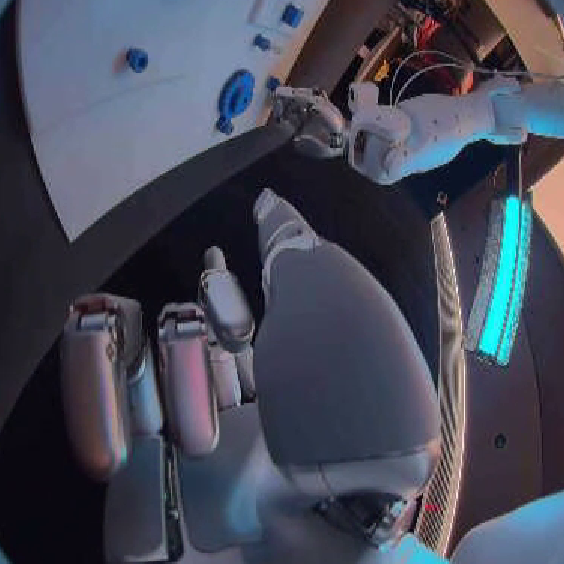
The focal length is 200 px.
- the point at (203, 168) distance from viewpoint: 32 centimeters
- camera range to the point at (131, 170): 17 centimeters
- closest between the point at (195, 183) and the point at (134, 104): the point at (134, 104)
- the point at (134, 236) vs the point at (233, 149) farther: the point at (233, 149)
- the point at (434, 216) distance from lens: 215 centimeters
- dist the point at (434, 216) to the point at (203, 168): 285 centimeters
